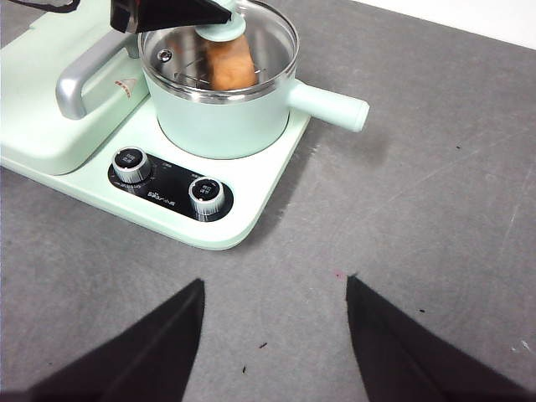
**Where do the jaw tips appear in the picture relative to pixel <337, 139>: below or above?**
In the picture, the jaw tips are below pixel <337, 139>.

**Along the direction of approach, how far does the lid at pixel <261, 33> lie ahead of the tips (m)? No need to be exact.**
Estimated 0.33 m.

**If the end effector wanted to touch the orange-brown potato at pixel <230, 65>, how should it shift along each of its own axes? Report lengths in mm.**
It's 43 mm to the left, 60 mm up and 289 mm forward.

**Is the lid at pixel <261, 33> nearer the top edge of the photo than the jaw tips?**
Yep.

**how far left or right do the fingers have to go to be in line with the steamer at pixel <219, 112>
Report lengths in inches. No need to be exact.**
2 in to the left or so.

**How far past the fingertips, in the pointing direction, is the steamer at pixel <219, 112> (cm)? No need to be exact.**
About 25 cm.

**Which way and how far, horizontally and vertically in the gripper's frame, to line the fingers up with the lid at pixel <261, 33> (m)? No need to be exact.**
The alignment correction needed for the lid at pixel <261, 33> in the gripper's own frame is 0.01 m to the left and 0.09 m up.

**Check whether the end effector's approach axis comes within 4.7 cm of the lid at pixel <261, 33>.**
nope

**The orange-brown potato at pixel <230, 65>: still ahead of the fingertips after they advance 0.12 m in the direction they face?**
yep

